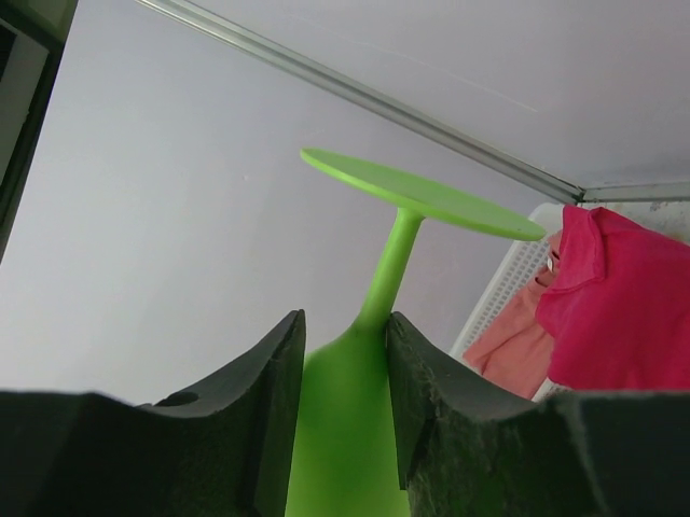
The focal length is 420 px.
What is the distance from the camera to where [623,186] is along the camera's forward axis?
27.14 inches

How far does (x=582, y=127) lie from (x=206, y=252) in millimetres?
626

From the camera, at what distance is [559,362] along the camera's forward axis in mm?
507

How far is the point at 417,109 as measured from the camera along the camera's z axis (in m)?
0.741

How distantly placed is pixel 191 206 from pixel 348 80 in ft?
1.162

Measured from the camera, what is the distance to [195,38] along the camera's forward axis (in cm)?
71.3

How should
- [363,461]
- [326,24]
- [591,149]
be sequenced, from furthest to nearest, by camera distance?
[591,149] → [326,24] → [363,461]

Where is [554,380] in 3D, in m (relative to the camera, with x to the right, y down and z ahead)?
(0.252, 0.144, 0.512)

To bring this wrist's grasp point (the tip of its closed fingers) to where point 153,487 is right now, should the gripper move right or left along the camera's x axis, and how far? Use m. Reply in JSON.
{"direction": "left", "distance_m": 0.020}

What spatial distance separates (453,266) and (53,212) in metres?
0.732

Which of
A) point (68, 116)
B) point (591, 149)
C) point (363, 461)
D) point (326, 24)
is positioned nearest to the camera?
point (363, 461)

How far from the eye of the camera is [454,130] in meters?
0.761

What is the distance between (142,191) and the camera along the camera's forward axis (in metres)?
0.738

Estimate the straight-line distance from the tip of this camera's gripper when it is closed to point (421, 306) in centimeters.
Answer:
70.0

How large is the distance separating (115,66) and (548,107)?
0.683 meters

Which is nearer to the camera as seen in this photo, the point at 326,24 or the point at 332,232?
the point at 326,24

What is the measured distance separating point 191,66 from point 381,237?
0.448m

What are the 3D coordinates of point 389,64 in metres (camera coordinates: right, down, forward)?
(0.059, -0.286, 0.601)

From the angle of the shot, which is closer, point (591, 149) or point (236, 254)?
point (591, 149)

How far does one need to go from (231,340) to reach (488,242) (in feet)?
1.744

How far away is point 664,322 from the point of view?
457 millimetres

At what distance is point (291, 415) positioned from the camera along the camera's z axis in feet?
0.375

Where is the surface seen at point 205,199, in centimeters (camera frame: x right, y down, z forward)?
(-25.6, -11.4, 75.2)

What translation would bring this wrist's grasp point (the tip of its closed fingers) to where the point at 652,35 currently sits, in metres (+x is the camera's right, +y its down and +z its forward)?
(0.249, -0.205, 0.192)

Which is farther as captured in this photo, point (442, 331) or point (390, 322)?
point (442, 331)

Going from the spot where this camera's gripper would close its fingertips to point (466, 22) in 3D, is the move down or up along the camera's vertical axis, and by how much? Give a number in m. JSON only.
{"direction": "up", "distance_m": 0.265}

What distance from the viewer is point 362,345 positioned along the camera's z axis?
137 mm
